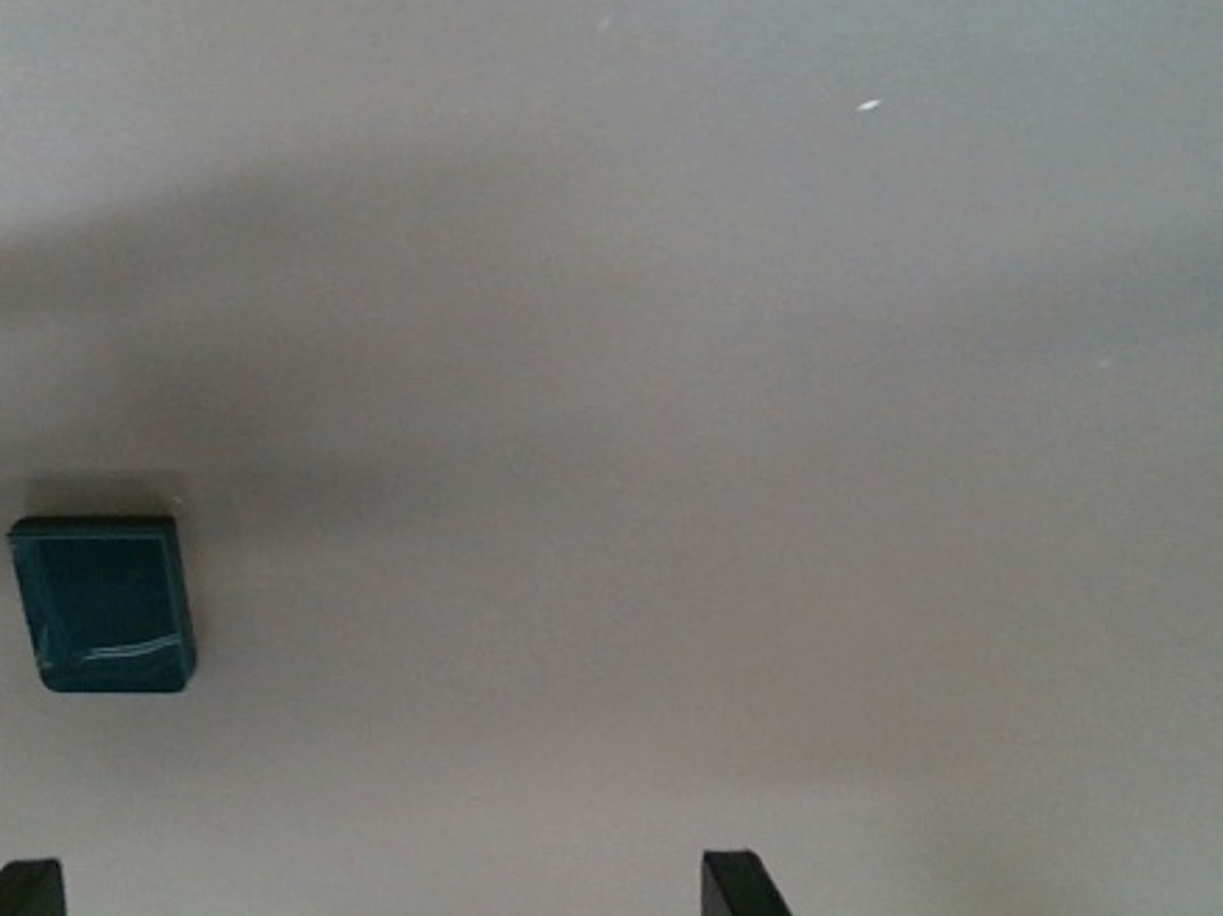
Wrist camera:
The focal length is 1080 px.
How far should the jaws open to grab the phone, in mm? about 75 millimeters
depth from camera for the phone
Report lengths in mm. about 474 millimeters
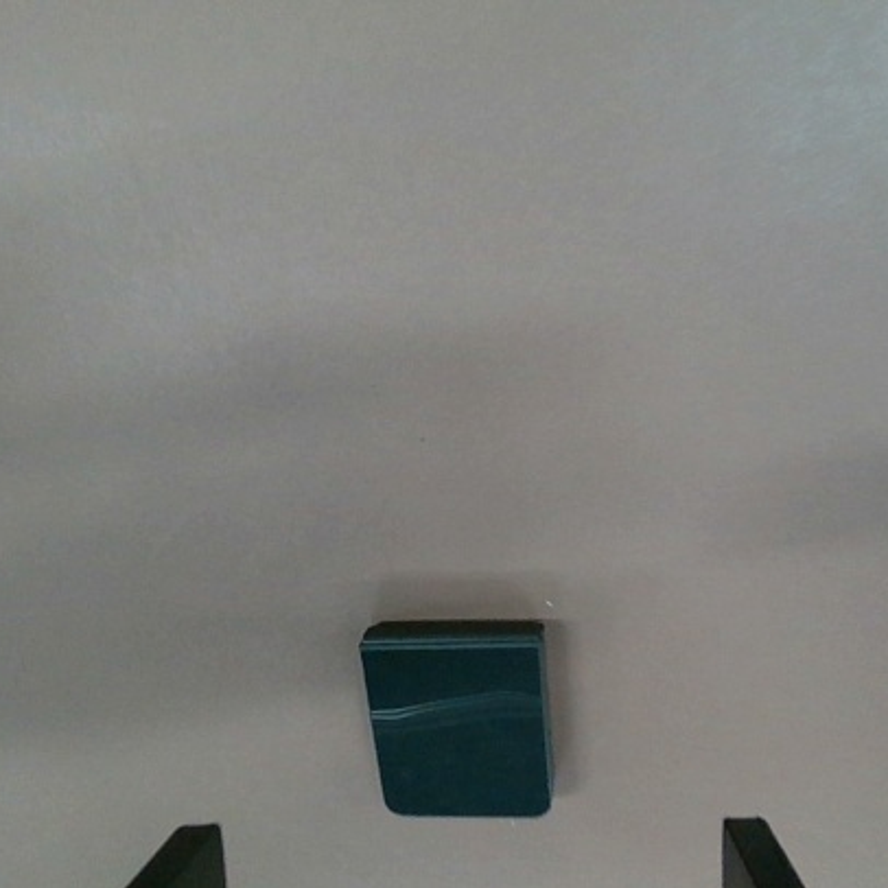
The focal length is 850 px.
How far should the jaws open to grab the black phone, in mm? about 72 millimeters
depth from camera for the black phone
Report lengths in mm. about 331 millimeters
